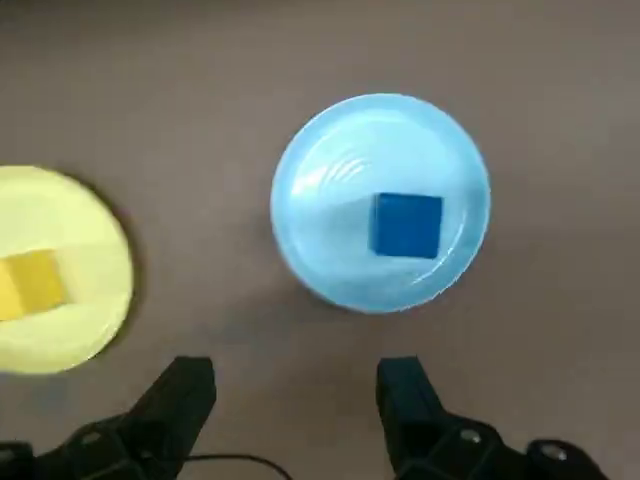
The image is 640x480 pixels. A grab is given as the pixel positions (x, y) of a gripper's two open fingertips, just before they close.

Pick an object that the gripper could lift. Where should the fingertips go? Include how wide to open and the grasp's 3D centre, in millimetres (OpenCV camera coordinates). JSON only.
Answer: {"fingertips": [[358, 220], [442, 226]], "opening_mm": 72, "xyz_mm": [66, -17, 327]}

